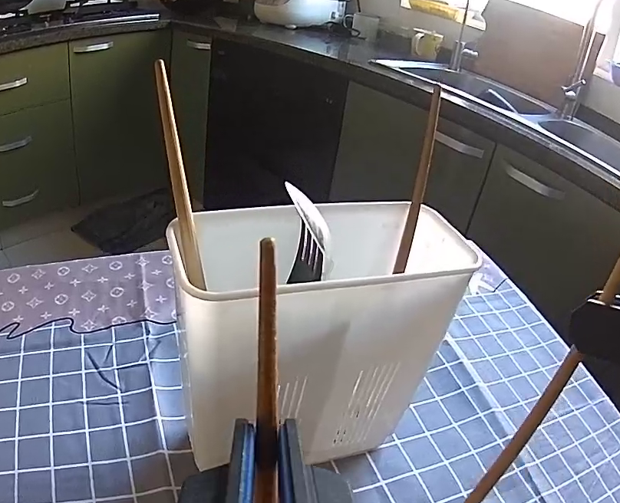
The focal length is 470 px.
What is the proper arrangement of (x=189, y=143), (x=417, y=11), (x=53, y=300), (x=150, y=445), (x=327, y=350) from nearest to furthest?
1. (x=327, y=350)
2. (x=150, y=445)
3. (x=53, y=300)
4. (x=417, y=11)
5. (x=189, y=143)

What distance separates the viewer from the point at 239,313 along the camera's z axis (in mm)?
180

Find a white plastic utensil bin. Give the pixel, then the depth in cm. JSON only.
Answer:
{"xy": [348, 346], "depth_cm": 21.8}

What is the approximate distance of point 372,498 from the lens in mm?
271

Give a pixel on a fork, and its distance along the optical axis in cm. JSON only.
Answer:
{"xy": [306, 251], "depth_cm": 23.6}

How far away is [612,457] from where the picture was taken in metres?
0.320

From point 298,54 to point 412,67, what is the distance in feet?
0.986

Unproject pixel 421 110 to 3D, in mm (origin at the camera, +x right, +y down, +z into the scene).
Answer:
(241, -305, 966)

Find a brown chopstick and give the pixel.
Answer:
(265, 339)

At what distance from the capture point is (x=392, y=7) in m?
1.549

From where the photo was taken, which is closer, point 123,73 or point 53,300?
point 53,300

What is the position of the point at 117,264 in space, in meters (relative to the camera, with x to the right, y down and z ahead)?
(-0.186, 0.010, 0.432)

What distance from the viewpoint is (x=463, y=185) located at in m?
0.948

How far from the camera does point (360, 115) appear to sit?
3.609 feet

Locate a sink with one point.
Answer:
(506, 101)

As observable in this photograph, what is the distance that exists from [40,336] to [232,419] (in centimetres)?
21.8

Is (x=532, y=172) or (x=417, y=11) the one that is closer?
(x=532, y=172)

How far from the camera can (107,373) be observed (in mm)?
321

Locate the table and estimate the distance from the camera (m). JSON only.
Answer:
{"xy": [22, 431], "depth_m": 0.264}

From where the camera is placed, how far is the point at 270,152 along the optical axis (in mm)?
1414

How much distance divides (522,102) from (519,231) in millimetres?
490

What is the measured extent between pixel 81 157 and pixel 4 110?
37.7 centimetres
